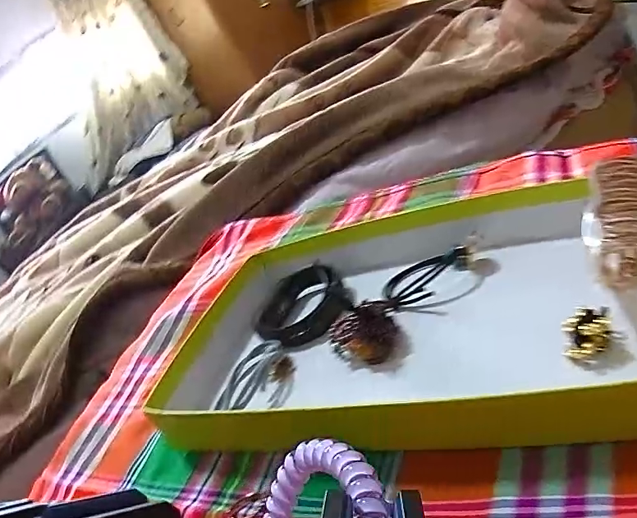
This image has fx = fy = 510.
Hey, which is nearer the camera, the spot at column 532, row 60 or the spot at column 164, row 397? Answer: the spot at column 164, row 397
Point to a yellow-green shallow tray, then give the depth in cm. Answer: column 452, row 416, 16.5 cm
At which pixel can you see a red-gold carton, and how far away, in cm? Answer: not visible
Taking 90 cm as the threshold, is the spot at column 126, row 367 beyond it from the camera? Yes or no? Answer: no
